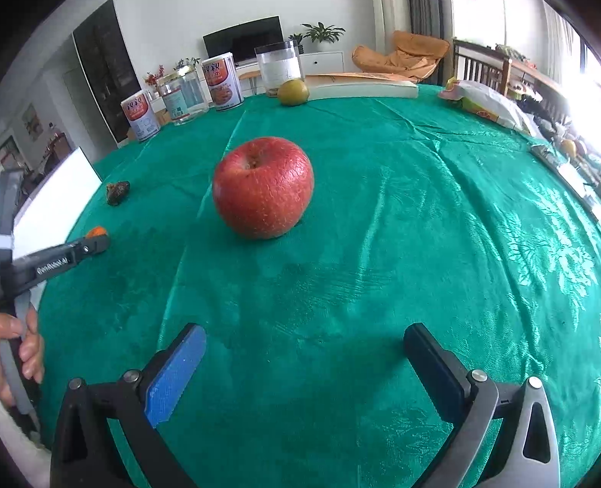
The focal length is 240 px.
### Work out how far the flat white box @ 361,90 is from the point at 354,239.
~329 mm

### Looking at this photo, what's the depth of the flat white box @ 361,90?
The depth is 334 mm.

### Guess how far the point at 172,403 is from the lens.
The camera is 66 mm from the point at 172,403.

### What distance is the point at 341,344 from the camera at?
I'd estimate 110 mm.

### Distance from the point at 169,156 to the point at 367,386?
My estimate is 376 mm.

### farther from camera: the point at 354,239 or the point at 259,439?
The point at 354,239 is the farther one.

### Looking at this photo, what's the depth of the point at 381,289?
The depth is 126 mm.

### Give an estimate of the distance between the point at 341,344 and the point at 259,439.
Looks like 66 mm.

